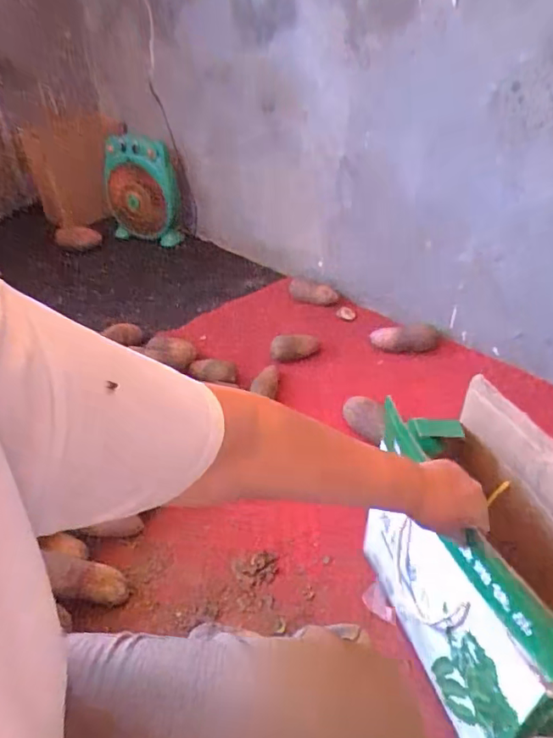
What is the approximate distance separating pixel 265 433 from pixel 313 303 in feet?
3.524

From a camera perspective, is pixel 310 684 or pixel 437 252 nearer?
pixel 310 684

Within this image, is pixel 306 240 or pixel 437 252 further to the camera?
pixel 306 240

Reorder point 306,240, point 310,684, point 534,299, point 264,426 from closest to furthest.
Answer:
point 310,684, point 264,426, point 534,299, point 306,240

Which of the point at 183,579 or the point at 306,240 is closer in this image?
the point at 183,579

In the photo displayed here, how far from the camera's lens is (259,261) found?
5.465ft

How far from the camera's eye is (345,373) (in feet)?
4.349

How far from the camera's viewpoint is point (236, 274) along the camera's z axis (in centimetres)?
169.2

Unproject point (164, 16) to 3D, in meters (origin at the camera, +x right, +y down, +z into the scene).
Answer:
(-0.262, -0.828, 1.239)

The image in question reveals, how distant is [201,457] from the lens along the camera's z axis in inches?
13.53

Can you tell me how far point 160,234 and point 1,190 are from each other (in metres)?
0.557

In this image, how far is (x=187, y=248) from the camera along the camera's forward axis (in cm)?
167.4

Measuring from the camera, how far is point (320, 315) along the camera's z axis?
1430mm

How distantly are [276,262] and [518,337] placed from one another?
0.749 meters

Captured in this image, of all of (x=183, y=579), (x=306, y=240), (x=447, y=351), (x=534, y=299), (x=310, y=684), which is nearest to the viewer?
(x=310, y=684)

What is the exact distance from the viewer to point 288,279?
1512 millimetres

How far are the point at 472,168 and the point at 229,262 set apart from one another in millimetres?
857

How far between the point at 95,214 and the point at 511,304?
1263 millimetres

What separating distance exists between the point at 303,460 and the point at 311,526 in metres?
0.550

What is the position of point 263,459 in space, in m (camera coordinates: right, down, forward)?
(-0.010, 0.070, 0.411)

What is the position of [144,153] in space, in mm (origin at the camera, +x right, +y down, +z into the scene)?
(-377, -615, 1507)

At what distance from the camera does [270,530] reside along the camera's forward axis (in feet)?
3.056

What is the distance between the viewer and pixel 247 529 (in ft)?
3.066
